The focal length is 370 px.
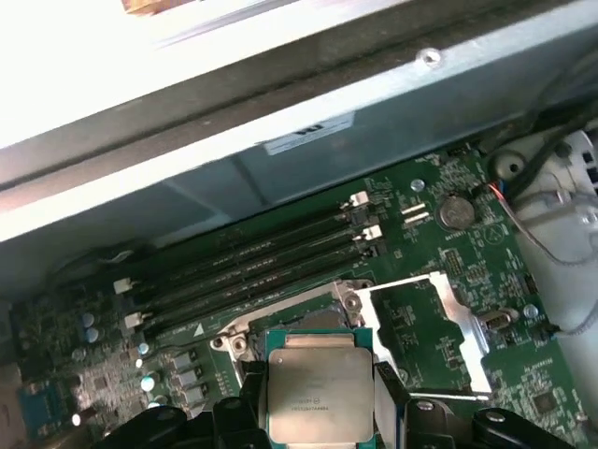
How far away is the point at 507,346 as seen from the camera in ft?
0.715

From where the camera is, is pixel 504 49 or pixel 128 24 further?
pixel 128 24

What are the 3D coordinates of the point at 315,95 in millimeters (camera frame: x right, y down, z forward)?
(3, -28, 78)

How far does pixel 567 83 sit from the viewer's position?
147 millimetres

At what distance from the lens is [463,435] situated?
10.0cm

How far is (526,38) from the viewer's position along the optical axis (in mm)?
78

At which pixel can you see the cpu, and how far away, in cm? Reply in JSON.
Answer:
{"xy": [318, 394], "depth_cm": 14.5}

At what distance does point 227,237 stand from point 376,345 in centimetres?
10.7

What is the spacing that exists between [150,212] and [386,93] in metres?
0.116

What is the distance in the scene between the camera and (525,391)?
21.6 cm

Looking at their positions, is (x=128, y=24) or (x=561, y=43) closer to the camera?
(x=561, y=43)

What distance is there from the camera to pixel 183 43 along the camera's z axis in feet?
0.841

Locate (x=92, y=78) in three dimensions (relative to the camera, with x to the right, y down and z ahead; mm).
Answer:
(-144, -105, 254)

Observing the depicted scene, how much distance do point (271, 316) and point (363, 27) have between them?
0.571 feet

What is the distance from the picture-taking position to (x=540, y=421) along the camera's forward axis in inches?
8.45

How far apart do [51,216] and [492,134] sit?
0.227 m

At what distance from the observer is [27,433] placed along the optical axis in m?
0.205

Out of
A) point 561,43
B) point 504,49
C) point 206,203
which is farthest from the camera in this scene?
point 206,203

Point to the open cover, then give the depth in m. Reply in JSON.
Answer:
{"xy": [462, 327], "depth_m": 0.167}
